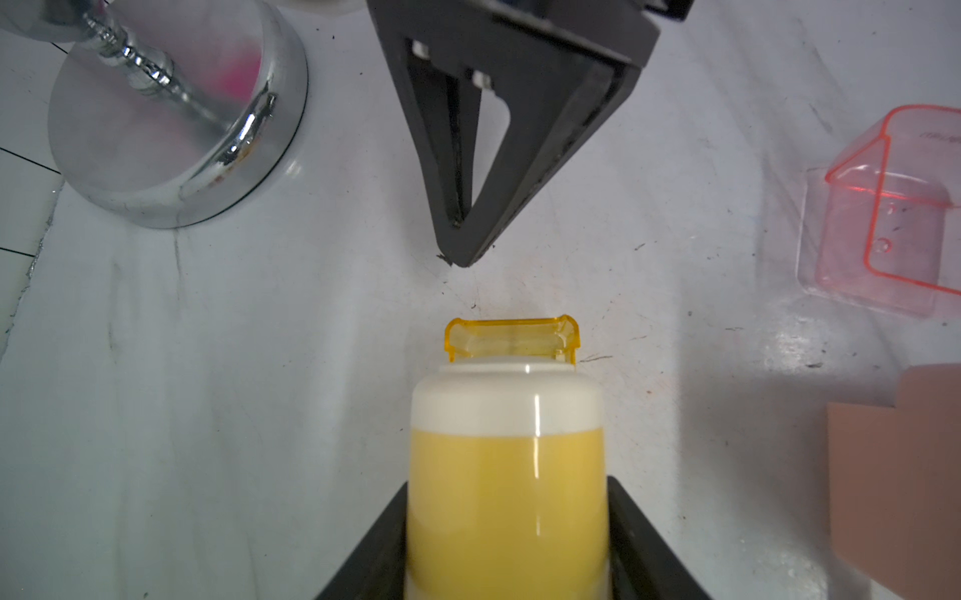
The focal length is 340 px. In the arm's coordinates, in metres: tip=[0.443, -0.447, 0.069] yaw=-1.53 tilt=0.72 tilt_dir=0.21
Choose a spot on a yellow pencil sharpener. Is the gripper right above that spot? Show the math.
Yellow pencil sharpener: at (506, 426)
Spot straight below the gripper: (490, 490)
Gap right in the image ≈ 0.008 m
Gap up in the image ≈ 0.019 m
Image right, in the arm's axes = (cos(yaw), sin(yaw)) = (cos(-1.53), sin(-1.53)) = (0.041, -0.999)
Image up, in the arm's axes = (-sin(yaw), cos(yaw)) = (0.999, 0.041)
Move = gap right × image right + gap up × image up = 0.008 × (0.041, -0.999) + 0.019 × (0.999, 0.041) = (0.019, -0.007) m
Goal = tip + move = (0.443, -0.447) + (0.019, -0.007) = (0.462, -0.454) m
Length of the move = √(0.019² + (-0.007)²) = 0.02025 m
Lined up (within 0.02 m)? 0.02025 ≥ 0.02, so no
